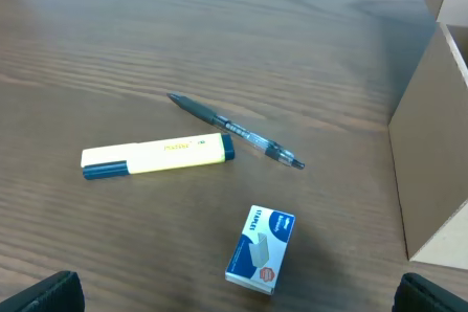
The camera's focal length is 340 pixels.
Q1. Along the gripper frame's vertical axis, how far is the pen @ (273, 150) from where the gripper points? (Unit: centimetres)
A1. The up/down move of the end effector in its own frame that lines it up with the pen @ (273, 150) is 3.5 cm down.

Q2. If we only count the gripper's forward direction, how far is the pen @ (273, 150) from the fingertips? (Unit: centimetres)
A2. Only counting the approach direction, the pen @ (273, 150) is forward of the fingertip plane by 18.7 cm.

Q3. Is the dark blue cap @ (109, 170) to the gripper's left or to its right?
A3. The dark blue cap @ (109, 170) lies to the gripper's left.

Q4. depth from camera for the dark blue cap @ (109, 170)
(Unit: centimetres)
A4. The dark blue cap @ (109, 170) has a depth from the camera of 25.6 cm.

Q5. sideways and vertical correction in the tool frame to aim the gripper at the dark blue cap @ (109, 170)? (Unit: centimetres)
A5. To center the dark blue cap @ (109, 170) on the tool axis, the gripper moves 9.5 cm to the left and 4.0 cm down.

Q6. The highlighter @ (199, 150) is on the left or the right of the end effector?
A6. The highlighter @ (199, 150) is positioned to the gripper's left.

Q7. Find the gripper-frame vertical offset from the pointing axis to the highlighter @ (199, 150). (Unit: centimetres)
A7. The gripper's vertical error to the highlighter @ (199, 150), expressed in its own frame, is 3.1 cm down.

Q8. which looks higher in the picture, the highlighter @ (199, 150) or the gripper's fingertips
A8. In the picture, the highlighter @ (199, 150) appears higher than the gripper's fingertips.

